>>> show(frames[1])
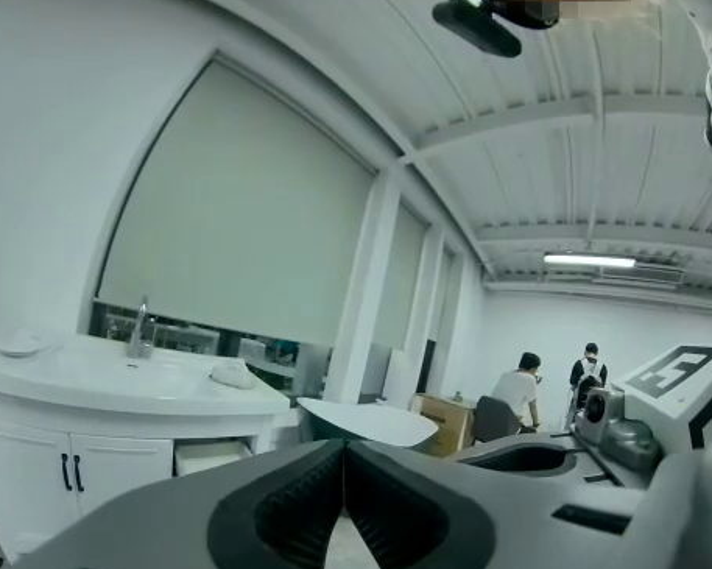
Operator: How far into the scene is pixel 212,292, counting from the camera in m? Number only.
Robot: 1.10
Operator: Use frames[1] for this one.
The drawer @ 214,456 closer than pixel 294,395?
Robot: Yes
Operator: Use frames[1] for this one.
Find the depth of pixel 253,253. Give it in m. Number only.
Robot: 1.28
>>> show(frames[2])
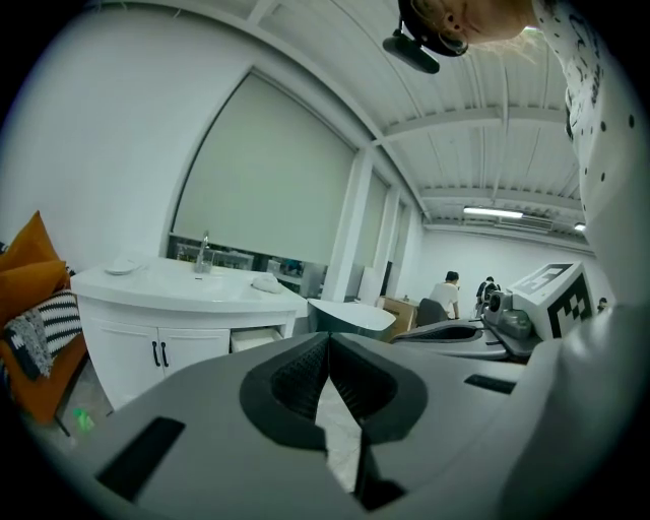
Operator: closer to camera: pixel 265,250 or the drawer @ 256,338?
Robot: drawer @ 256,338
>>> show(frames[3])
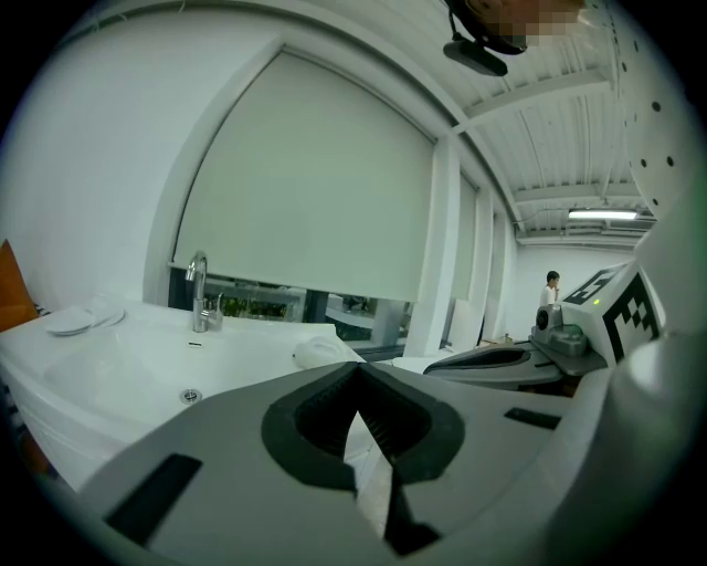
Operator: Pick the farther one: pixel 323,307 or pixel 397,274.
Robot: pixel 397,274
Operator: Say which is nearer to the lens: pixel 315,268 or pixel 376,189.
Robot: pixel 315,268
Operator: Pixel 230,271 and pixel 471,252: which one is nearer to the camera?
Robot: pixel 230,271
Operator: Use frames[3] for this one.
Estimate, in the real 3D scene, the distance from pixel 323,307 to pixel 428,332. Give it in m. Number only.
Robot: 0.80
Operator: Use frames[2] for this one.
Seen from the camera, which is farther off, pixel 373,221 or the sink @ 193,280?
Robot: pixel 373,221
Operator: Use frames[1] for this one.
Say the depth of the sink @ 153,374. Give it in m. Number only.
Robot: 0.61
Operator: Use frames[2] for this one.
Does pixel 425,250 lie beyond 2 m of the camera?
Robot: Yes
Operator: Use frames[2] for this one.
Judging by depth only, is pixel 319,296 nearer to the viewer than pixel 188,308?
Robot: No
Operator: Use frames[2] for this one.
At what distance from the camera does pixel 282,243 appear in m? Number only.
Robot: 1.33
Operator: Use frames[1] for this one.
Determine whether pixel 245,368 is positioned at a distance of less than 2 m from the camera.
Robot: Yes
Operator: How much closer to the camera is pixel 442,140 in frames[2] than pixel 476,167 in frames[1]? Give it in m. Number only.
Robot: 0.72
